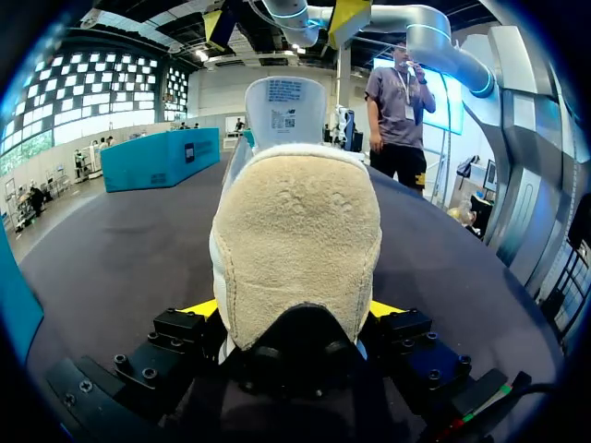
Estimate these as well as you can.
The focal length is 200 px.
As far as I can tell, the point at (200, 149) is 0.536 m from the camera.
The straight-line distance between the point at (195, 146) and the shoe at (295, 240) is 0.576 m.
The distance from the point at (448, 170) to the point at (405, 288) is 3.223 m.
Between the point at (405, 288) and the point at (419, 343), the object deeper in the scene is the point at (405, 288).
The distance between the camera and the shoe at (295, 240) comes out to 0.066 m.
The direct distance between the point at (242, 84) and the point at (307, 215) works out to 6.985 m.
